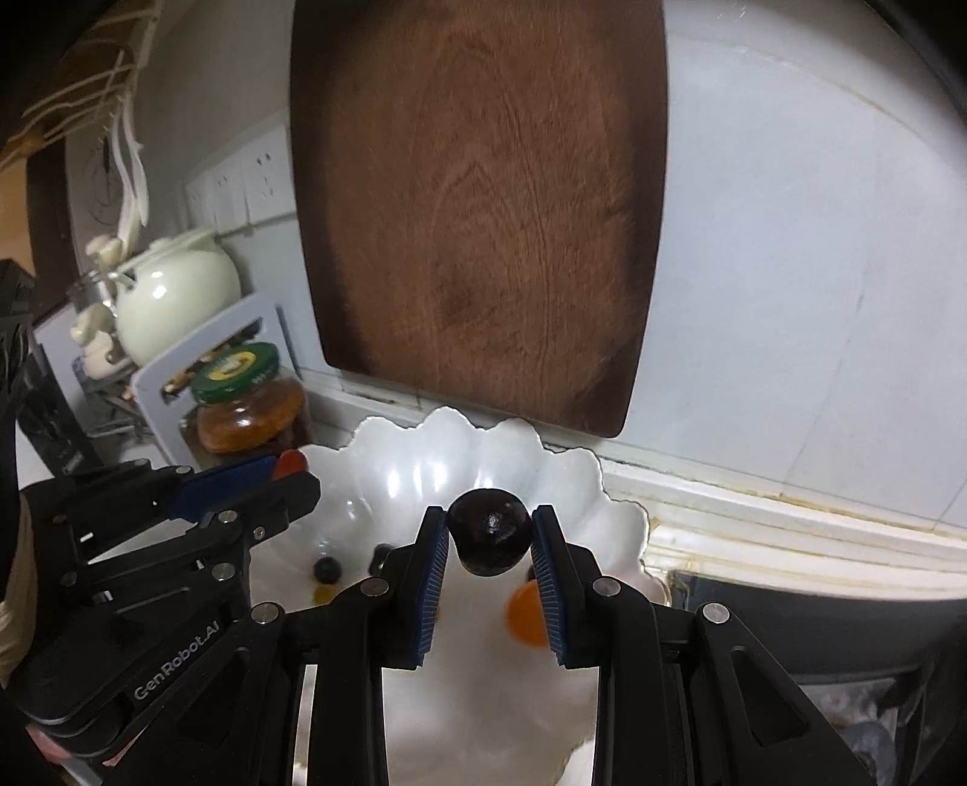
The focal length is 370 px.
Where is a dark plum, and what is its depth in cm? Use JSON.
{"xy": [490, 532], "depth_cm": 11.0}
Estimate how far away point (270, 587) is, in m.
0.218
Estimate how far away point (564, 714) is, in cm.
15.2
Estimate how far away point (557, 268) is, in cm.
19.3
